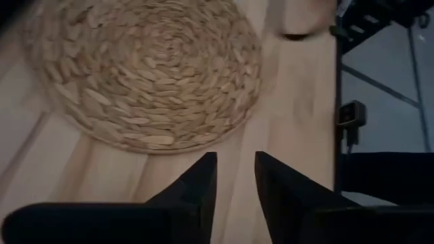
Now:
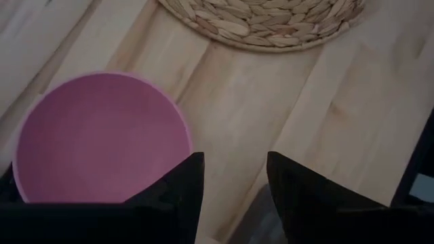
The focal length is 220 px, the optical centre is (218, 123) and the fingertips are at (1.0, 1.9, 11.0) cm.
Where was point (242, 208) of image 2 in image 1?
out of view
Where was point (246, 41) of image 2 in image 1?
[174, 147]
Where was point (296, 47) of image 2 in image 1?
[216, 140]
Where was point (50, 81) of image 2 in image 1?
out of view
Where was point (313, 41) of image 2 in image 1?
[229, 131]
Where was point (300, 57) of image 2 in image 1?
[222, 146]
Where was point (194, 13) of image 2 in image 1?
[121, 136]
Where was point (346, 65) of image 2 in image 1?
[260, 140]
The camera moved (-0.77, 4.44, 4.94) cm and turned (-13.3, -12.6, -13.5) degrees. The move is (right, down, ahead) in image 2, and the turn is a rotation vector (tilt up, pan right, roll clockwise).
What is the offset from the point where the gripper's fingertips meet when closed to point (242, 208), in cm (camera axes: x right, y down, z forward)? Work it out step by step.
In image 1: out of view, so can't triangulate
Depth by eye ~ 25.6 cm
Right of the camera = (x - centre x) * depth / focal length = (242 - 218) * 25.6 / 220 = 2.8 cm
Down from the camera = (y - centre y) * depth / focal length = (208 - 123) * 25.6 / 220 = 9.9 cm
From the fingertips = (right, down, depth) - fingertips = (2.8, 9.9, 25.6) - (1.0, 1.9, 11.0) = (1.8, 8.0, 14.6) cm
If I closed now, would that point be between the fingertips? no
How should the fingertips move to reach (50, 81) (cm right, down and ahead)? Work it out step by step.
In image 1: out of view, so can't triangulate
Depth by eye ~ 24.3 cm
Right of the camera ~ -18.8 cm
Down from the camera ~ -4.7 cm
From the fingertips = (right, down, depth) - fingertips = (-18.8, -4.7, 24.3) - (1.0, 1.9, 11.0) = (-19.8, -6.6, 13.3) cm
If I closed now, would that point be between the fingertips? no
